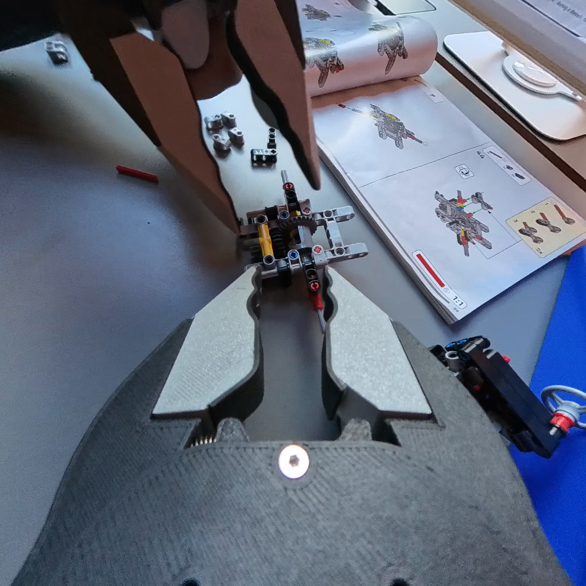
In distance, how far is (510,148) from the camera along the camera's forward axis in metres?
0.276

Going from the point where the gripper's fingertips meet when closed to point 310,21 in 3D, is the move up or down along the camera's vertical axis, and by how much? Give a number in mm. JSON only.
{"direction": "up", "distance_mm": 331}

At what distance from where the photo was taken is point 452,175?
24.0cm

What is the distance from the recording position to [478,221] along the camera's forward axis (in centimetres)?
22.1

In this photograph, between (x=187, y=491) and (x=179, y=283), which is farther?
(x=179, y=283)

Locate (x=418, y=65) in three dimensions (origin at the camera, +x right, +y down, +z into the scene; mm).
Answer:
(143, -259, 280)

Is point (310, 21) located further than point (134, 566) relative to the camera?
Yes

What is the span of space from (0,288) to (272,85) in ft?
0.662

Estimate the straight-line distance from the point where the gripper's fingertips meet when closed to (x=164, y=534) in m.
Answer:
0.126

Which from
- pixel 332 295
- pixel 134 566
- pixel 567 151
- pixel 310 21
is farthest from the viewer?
pixel 310 21

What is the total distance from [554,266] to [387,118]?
211 mm

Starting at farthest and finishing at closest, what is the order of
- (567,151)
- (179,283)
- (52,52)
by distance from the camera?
(567,151)
(52,52)
(179,283)

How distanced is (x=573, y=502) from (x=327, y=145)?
27.8cm

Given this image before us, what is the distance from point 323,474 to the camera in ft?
0.157

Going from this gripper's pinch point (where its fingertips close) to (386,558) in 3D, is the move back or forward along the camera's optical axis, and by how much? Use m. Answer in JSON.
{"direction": "back", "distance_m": 0.114}

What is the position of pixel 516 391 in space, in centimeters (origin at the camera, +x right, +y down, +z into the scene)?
(10.7, 4.7, 11.8)

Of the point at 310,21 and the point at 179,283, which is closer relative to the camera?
the point at 179,283

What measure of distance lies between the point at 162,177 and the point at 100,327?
4.92 inches

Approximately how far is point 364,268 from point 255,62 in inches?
5.52

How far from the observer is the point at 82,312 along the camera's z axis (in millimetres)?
152

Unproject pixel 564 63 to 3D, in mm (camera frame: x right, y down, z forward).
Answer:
(256, -216, 231)

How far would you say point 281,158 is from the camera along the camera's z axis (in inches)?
8.85

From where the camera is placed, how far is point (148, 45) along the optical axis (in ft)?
0.363

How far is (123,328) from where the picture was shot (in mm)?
151

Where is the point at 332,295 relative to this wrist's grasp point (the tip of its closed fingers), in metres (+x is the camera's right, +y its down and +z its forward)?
(0.018, 0.015, -0.045)

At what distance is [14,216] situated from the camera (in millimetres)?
170

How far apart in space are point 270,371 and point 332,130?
9.14 inches
